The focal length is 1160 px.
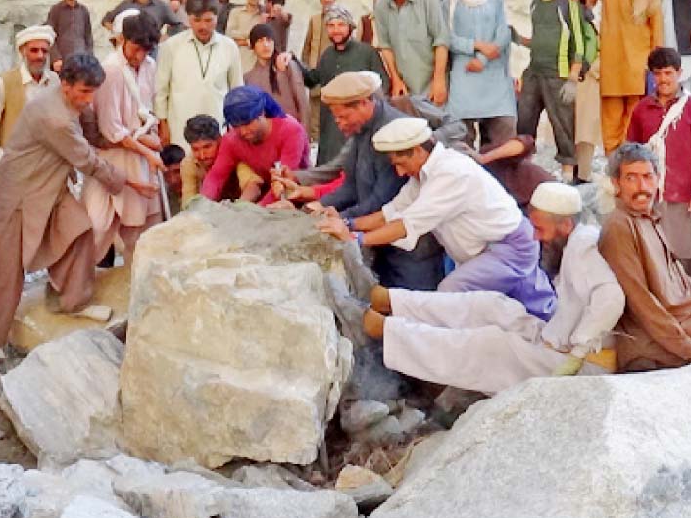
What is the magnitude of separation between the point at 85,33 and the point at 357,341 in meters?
6.68

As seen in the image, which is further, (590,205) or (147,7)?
(147,7)

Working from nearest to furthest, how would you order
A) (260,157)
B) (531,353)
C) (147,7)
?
1. (531,353)
2. (260,157)
3. (147,7)

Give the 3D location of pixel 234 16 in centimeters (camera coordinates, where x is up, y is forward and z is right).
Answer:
(222, 1064, -101)

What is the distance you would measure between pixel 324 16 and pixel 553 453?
7.18 m

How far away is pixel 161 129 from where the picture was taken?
7.60 meters

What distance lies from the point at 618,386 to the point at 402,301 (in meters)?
1.78

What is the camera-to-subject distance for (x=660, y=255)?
15.5 ft

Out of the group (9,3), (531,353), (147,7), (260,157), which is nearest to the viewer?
(531,353)

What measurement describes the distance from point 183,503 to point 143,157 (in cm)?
345

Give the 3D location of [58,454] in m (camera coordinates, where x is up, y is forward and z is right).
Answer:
(-0.89, 5.33, -1.31)

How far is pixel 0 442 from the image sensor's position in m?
5.68

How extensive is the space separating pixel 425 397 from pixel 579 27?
3583 millimetres

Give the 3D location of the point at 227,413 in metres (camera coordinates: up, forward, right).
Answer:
(-0.66, 4.97, -0.50)

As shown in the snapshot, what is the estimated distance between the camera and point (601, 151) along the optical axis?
39.6ft

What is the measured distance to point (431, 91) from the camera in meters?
7.74

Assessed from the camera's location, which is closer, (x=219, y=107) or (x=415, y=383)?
(x=415, y=383)

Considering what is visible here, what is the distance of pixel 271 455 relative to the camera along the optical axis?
4898 millimetres

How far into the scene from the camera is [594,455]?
3.32 m

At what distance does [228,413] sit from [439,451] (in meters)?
1.34

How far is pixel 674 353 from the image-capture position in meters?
4.63

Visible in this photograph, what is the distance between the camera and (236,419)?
4.95 m

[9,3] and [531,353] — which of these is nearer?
[531,353]
